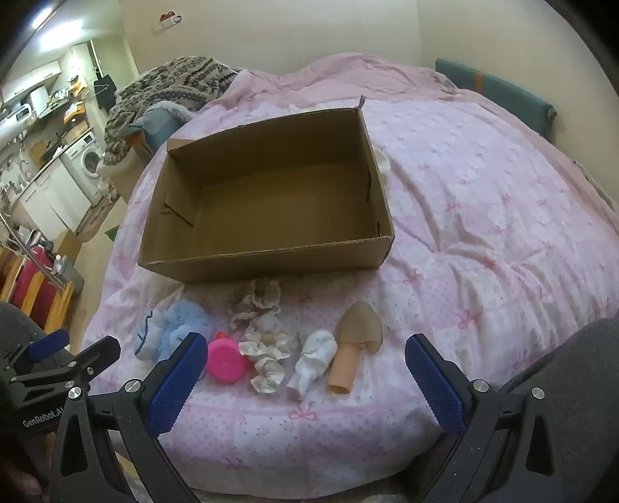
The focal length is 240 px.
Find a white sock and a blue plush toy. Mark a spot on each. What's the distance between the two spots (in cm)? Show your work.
White sock: at (313, 358), depth ≈ 19.4 cm
Blue plush toy: at (174, 329), depth ≈ 21.9 cm
Difference in the image plane ≈ 14.7 cm
Depth difference = 21.9 - 19.4 = 2.5 cm
Straight-line distance = sqrt(difference in the image plane^2 + depth difference^2) = sqrt(14.7^2 + 2.5^2) = 14.9 cm
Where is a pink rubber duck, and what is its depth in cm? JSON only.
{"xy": [226, 362], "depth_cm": 20.8}
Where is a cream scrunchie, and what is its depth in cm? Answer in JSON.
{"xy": [267, 356], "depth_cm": 20.6}
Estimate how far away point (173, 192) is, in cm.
29.5
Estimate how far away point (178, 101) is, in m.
0.558
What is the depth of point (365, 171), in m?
0.279
